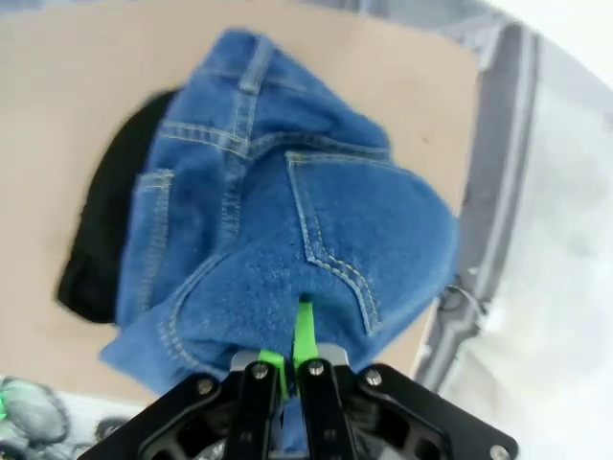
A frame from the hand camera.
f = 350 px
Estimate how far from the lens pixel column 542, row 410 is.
110.3 centimetres
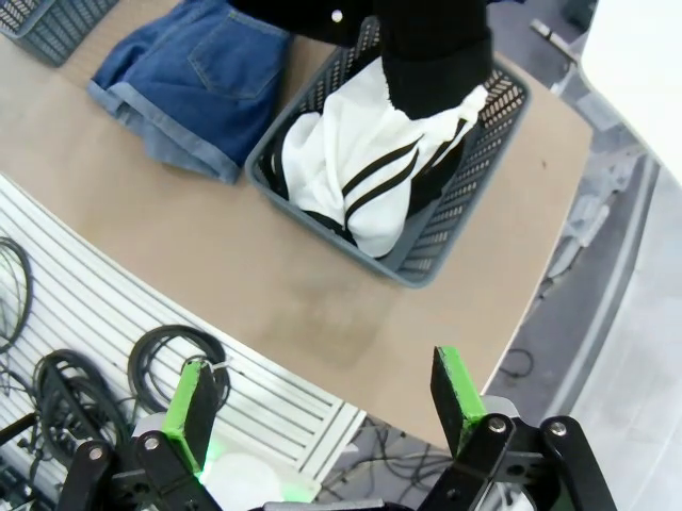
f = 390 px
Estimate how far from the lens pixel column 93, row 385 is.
55.8 centimetres
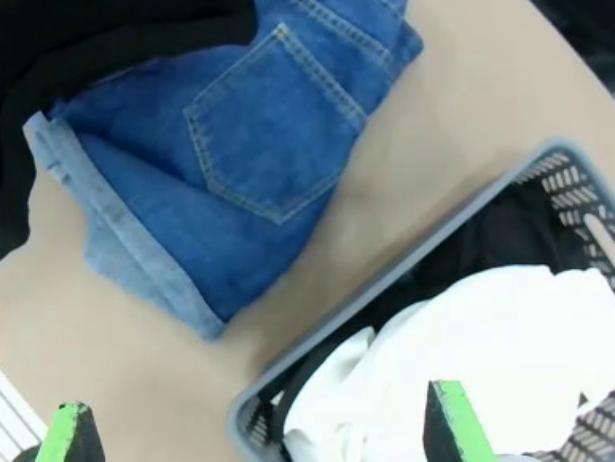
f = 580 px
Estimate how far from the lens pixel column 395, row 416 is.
35.5 centimetres
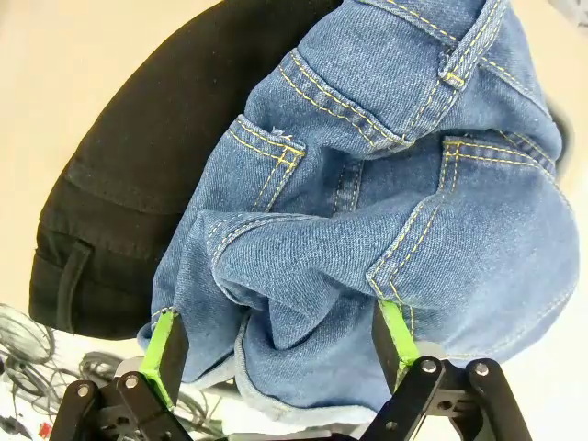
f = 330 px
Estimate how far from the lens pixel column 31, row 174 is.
28.9 centimetres
